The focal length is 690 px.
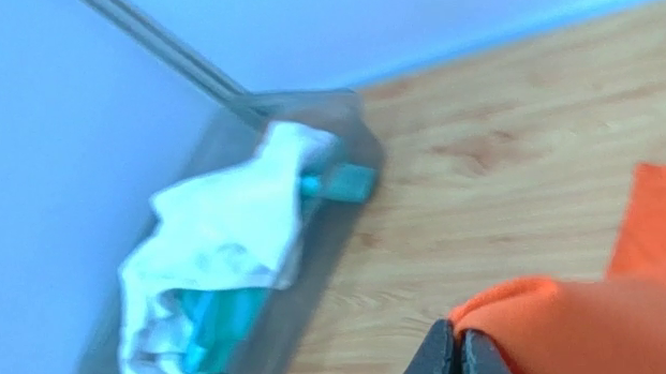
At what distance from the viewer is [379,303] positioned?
2.374 feet

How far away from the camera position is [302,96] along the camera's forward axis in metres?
0.979

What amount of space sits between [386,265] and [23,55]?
52.3 centimetres

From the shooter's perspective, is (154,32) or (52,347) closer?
(52,347)

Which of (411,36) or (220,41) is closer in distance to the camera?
(411,36)

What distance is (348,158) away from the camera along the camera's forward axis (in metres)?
0.858

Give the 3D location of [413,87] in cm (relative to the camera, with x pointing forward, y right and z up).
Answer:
(87.9, 10.4, 12.5)

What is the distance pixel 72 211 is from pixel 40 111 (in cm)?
12.6

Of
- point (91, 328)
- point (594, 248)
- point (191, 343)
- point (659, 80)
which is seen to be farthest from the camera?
point (91, 328)

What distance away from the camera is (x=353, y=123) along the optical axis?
0.869 m

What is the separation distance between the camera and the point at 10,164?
904 mm

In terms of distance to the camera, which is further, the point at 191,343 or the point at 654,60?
the point at 191,343

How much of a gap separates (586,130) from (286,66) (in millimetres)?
490

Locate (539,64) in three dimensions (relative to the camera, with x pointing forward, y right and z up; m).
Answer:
(0.741, 0.227, 0.134)

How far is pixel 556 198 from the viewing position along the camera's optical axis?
24.78 inches

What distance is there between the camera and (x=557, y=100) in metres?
0.695

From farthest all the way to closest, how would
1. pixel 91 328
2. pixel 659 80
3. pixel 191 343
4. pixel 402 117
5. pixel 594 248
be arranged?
pixel 91 328 > pixel 402 117 > pixel 191 343 > pixel 659 80 > pixel 594 248

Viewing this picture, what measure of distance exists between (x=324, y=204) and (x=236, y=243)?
11.3 centimetres

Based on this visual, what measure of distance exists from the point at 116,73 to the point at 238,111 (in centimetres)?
16.5

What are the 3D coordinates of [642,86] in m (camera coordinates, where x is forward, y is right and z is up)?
(0.626, 0.294, 0.098)

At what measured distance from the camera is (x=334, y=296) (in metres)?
0.780

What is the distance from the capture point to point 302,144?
0.828 metres

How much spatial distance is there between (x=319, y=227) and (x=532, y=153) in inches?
11.42
